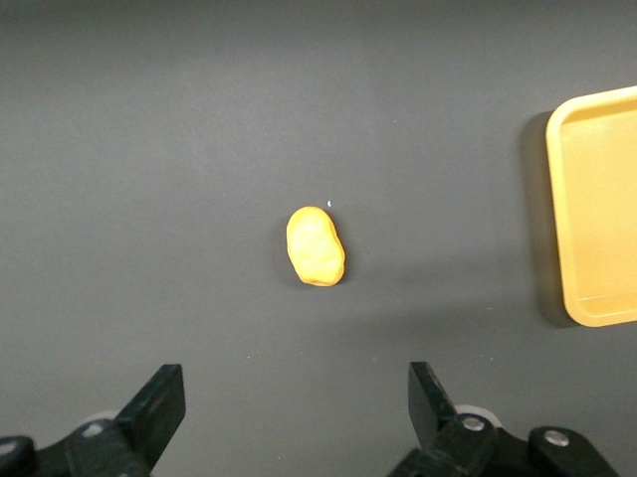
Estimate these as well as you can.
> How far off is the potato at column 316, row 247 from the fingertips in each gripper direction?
Right: 0.004 m; up: 0.034 m; forward: 0.256 m.
